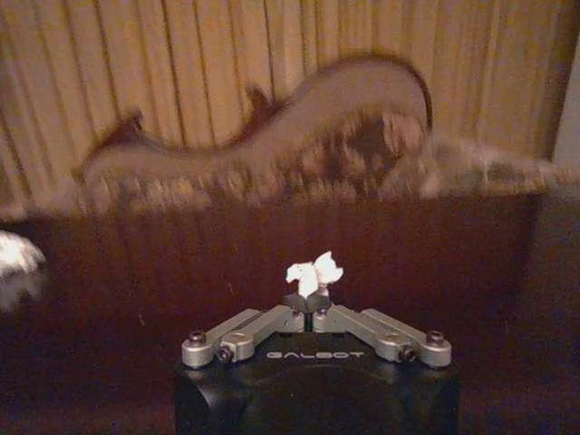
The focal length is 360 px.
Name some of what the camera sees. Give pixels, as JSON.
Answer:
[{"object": "white paper scrap", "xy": [314, 273]}]

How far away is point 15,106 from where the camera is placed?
2.044m

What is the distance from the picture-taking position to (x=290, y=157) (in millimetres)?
1422

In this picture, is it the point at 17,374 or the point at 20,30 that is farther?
the point at 20,30

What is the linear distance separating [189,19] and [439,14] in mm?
1363

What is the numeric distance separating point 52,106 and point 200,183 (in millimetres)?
1290

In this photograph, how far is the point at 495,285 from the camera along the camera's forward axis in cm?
29.8

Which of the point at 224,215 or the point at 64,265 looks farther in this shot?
the point at 224,215

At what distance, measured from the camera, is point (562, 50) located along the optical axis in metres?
2.003

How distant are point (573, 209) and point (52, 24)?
2.430 m

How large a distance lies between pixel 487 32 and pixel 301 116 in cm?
127.2

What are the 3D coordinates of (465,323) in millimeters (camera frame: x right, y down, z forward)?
(129, 75, 252)

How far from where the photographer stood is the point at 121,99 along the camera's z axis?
2060mm

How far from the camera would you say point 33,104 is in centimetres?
204.9

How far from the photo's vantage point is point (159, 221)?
1.563 feet

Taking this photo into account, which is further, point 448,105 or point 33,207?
point 448,105

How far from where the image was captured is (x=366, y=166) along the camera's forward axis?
1374 mm

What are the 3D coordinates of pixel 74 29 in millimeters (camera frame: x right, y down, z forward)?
(-1155, -1043, 1916)
